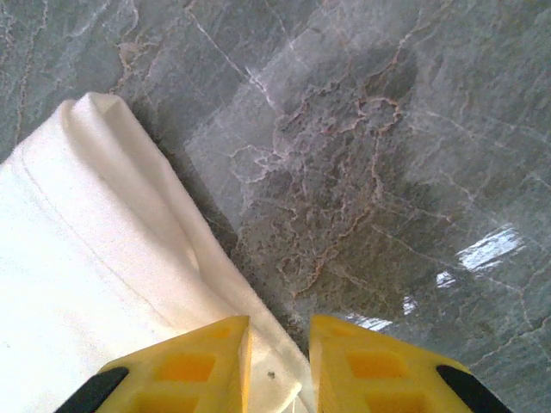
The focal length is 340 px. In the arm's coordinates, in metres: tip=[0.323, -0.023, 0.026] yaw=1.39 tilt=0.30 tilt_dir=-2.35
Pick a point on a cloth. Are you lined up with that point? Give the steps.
Cloth: pixel (115, 267)
Going straight down, the gripper lands at: (288, 308)
Offset right in the picture: about -0.047 m
Offset up in the picture: about 0.015 m
Picture right, in the arm's axes = (cos(yaw), sin(yaw)) = (cos(1.39), sin(1.39)) = (0.180, 0.984)
Picture up, in the arm's axes = (-sin(yaw), cos(yaw)) = (-0.984, 0.180)
Move = offset right * picture right + offset up * picture up = -0.047 * (0.180, 0.984) + 0.015 * (-0.984, 0.180) = (-0.023, -0.044) m
Goal = tip + move = (0.323, -0.023) + (-0.023, -0.044) = (0.300, -0.067) m
Distance to move = sqrt((-0.023)^2 + (-0.044)^2) = 0.050 m
Lined up (within 0.02 m)? 0.050 >= 0.02, so no
